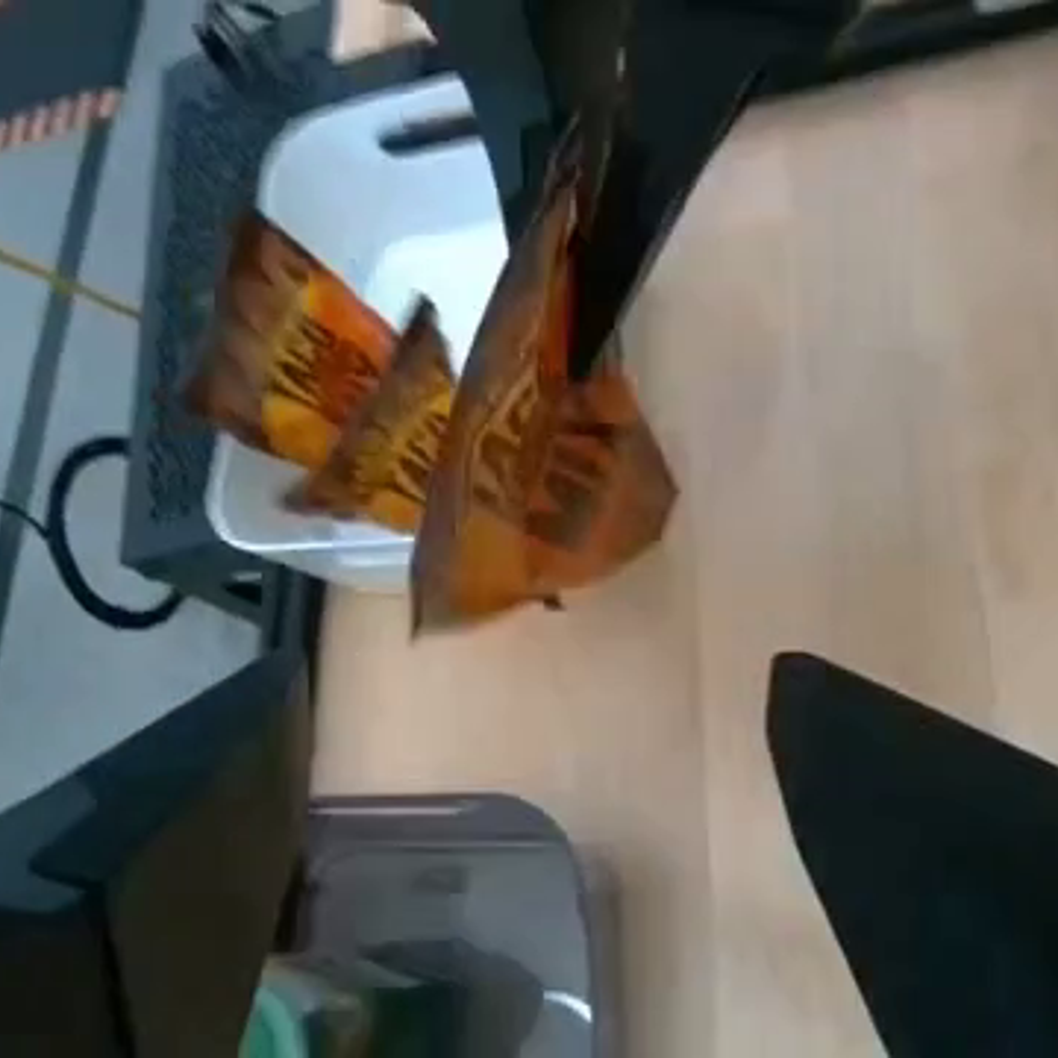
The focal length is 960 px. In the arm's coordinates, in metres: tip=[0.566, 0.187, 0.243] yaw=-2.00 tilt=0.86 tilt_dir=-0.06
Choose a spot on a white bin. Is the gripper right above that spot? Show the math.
White bin: at (395, 218)
Where the gripper would land: (775, 885)
Gap right in the image ≈ -0.125 m
Gap up in the image ≈ 0.292 m
Image right, in the arm's axes = (cos(yaw), sin(yaw)) = (cos(-2.00), sin(-2.00)) = (-0.416, -0.909)
Image up, in the arm's axes = (-sin(yaw), cos(yaw)) = (0.909, -0.416)
Move = gap right × image right + gap up × image up = -0.125 × (-0.416, -0.909) + 0.292 × (0.909, -0.416) = (0.317, -0.008) m
Target = tip + move = (0.566, 0.187) + (0.317, -0.008) = (0.883, 0.179) m
Distance to move = √(0.317² + (-0.008)²) = 0.317 m
Lined up (within 0.02 m)? 0.317 ≥ 0.02, so no
